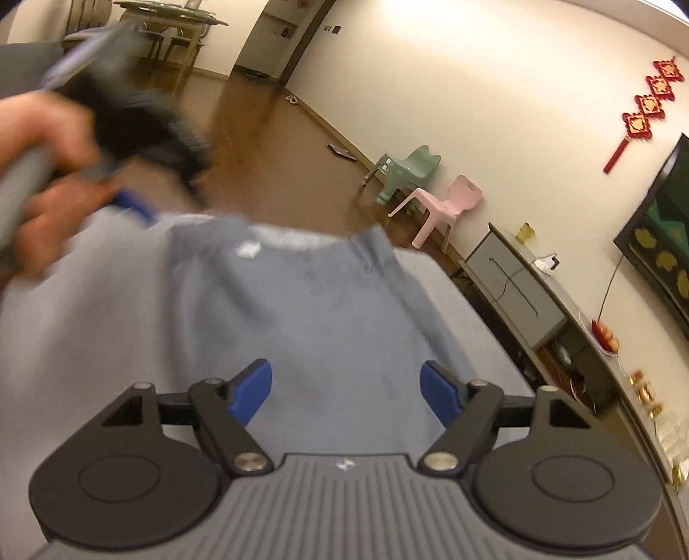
* **the pink chair at column 448, row 207 distance to camera:** 2.05 m
* **the green chair at column 403, row 170 distance to camera:** 2.12 m
* **point column 520, row 225 distance to camera:** 1.73 m
* **the grey cabinet at column 513, row 284 distance to camera:** 1.44 m
* **point column 569, row 236 distance to camera:** 1.47 m
